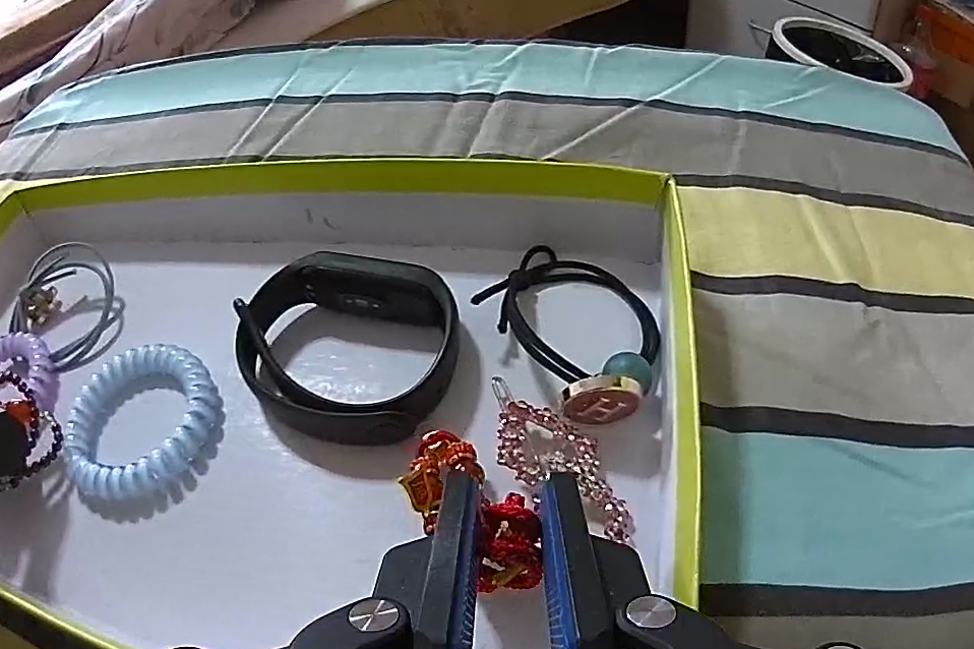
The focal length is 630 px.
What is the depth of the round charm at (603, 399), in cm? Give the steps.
Actual size ≈ 2.0 cm
Opposite edges: (561, 399), (642, 399)
Size in pixels = 642 - 561 = 81 px
Distance from the camera = focal length × actual size / size in pixels = 630 × 2.0 / 81 = 15.6 cm
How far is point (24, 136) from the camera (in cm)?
32.2
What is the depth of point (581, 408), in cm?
15.1
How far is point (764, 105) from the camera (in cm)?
25.4
